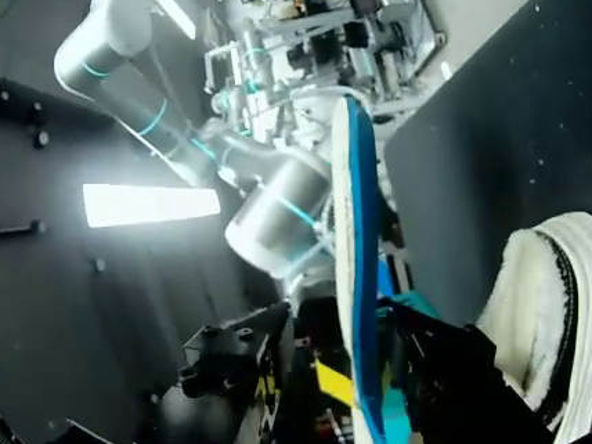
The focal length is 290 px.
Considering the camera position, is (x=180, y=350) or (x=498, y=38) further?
(x=180, y=350)

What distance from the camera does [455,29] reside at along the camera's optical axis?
115.5cm

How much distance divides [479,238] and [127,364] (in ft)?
10.711

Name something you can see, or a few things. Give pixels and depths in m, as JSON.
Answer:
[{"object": "shoe", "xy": [566, 307], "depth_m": 0.090}, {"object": "insole", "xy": [356, 278], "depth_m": 0.102}]

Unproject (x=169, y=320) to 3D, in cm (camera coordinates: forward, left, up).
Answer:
(331.5, 162.4, -123.9)

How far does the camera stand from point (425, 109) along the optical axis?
329mm

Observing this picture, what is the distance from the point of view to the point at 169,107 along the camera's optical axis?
0.537 metres

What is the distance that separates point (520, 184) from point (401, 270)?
1254 mm

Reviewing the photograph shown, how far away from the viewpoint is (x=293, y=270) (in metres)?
0.394

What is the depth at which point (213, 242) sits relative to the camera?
15.951 ft

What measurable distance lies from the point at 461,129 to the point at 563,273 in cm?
19.9

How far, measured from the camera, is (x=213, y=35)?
480.4cm

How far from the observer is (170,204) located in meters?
2.611

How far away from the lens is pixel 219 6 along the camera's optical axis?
450.4 cm

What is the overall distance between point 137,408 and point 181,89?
446.8 cm

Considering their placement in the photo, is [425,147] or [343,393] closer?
[343,393]

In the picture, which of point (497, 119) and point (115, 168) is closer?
point (497, 119)

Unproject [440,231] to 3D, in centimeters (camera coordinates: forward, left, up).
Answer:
(39.8, -21.3, -1.7)
